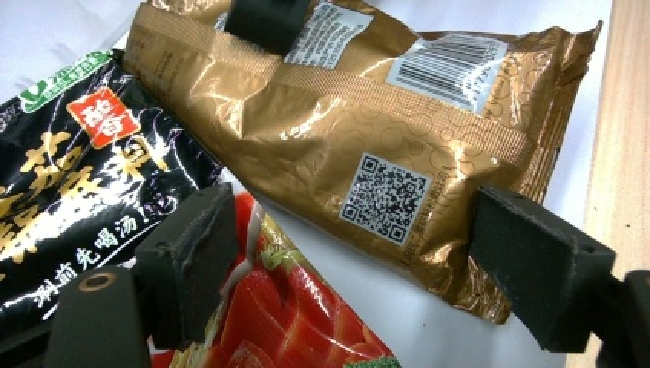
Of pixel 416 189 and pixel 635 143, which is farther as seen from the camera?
pixel 635 143

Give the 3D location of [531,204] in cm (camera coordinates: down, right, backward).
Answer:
(0.5, 4.9, -7.9)

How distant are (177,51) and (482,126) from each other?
11.9cm

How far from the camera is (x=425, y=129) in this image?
0.336ft

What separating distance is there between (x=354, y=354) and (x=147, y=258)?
49 millimetres

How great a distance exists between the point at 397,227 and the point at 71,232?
0.337 ft

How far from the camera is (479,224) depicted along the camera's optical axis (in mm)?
87

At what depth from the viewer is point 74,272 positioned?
10.1 centimetres

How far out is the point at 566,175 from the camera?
0.117m

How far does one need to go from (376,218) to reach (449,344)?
4.3cm

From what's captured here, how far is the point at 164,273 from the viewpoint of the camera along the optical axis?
6.1 centimetres

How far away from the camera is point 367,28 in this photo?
0.123 m

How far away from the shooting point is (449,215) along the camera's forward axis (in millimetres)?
93

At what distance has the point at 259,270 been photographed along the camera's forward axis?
0.090 metres

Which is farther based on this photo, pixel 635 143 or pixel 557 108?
pixel 635 143

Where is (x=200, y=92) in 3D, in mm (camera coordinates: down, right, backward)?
(-35, -48, -127)

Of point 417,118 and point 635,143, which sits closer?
point 417,118

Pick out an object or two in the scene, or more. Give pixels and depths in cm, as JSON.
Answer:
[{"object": "white table", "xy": [397, 338], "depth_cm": 10.2}, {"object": "gold packet", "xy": [330, 131], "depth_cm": 10.9}, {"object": "black-and-red packet", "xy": [92, 177], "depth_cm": 11.2}]
